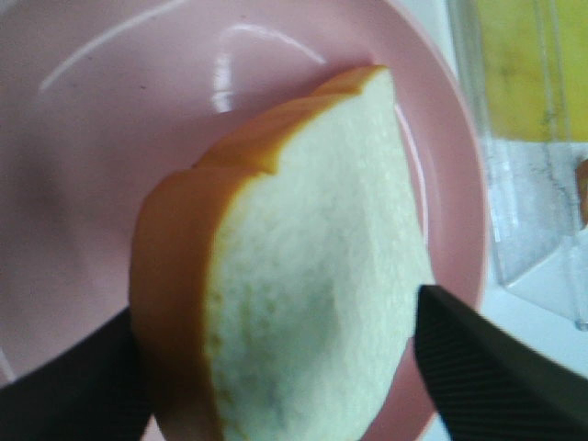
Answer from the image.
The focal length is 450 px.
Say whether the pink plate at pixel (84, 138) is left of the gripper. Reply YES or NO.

YES

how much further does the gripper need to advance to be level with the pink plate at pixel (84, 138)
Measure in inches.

1.3 inches

